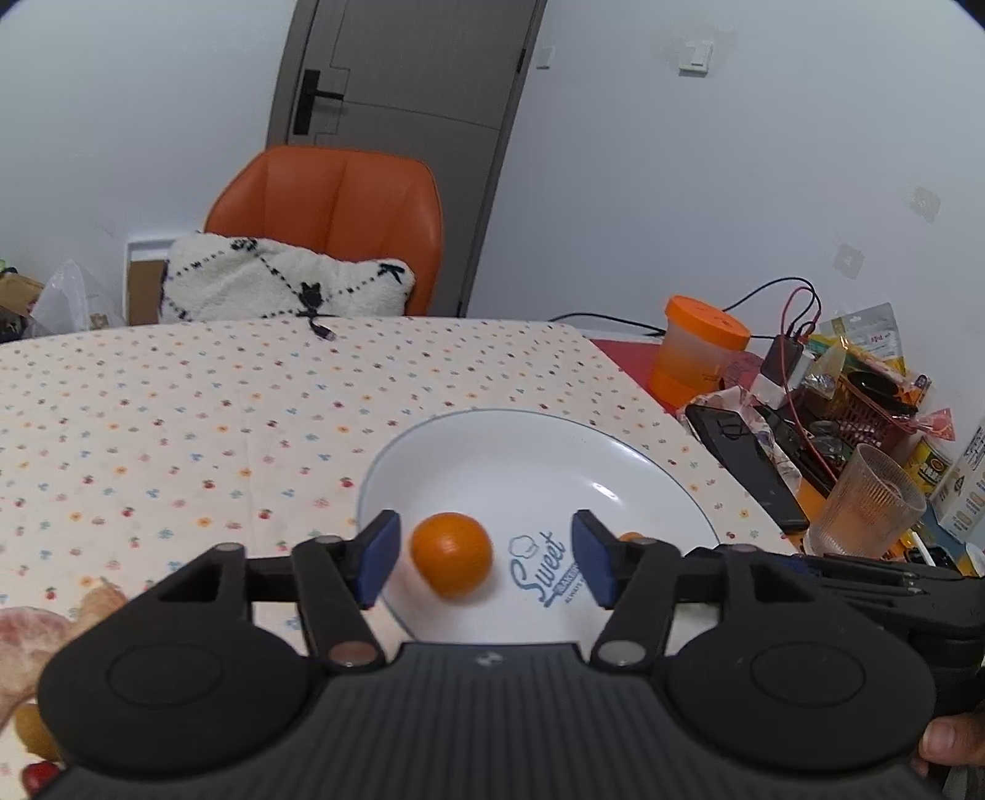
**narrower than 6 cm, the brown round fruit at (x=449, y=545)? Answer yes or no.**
Yes

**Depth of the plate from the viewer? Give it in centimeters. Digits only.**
29.9

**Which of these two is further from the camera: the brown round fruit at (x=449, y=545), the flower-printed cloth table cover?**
flower-printed cloth table cover

